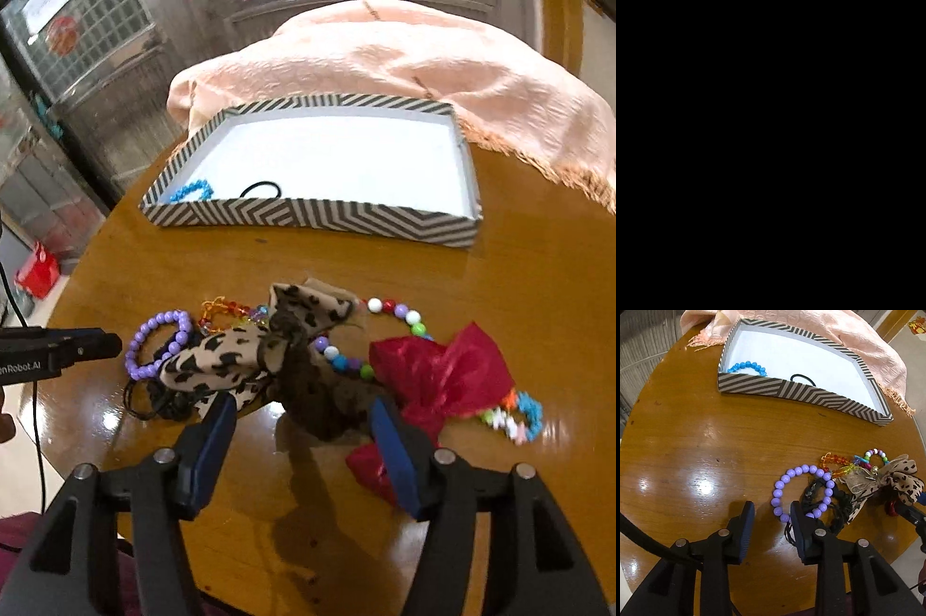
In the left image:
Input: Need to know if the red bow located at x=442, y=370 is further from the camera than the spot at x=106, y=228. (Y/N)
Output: N.
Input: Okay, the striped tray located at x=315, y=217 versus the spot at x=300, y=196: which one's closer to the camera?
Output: The striped tray located at x=315, y=217, it seems.
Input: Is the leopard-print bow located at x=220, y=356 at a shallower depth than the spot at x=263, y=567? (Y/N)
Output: Y.
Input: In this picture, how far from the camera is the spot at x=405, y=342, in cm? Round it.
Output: The spot at x=405, y=342 sits about 15 centimetres away.
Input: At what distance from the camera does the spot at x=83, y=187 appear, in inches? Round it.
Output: 38 inches.
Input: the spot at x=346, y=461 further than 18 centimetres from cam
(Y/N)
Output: N.
